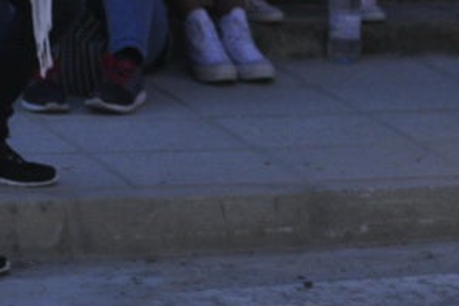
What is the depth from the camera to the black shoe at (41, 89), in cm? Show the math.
Edge pixels: (19, 103), (69, 103)
True size across the line of sight ≈ 22.3 cm
Size in pixels = 69 - 19 = 50 px
Focal length ≈ 3630 px
Depth = focal length * true size / size in pixels = 3630 * 22.3 / 50 = 1619.0 cm
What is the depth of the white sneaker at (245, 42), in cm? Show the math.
Edge pixels: (227, 11), (264, 82)
True size across the line of sight ≈ 39.1 cm
Size in pixels = sqrt((264 - 227)^2 + (82 - 11)^2) = 80 px
Depth = focal length * true size / size in pixels = 3630 * 39.1 / 80 = 1774.2 cm
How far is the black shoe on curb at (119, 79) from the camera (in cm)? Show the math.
Edge pixels: (118, 53), (118, 114)
True size across the line of sight ≈ 27.9 cm
Size in pixels = 114 - 53 = 61 px
Depth = focal length * true size / size in pixels = 3630 * 27.9 / 61 = 1660.3 cm
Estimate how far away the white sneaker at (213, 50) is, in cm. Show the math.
Edge pixels: (189, 12), (223, 83)
True size across the line of sight ≈ 38.7 cm
Size in pixels = sqrt((223 - 189)^2 + (83 - 12)^2) = 79 px
Depth = focal length * true size / size in pixels = 3630 * 38.7 / 79 = 1778.2 cm
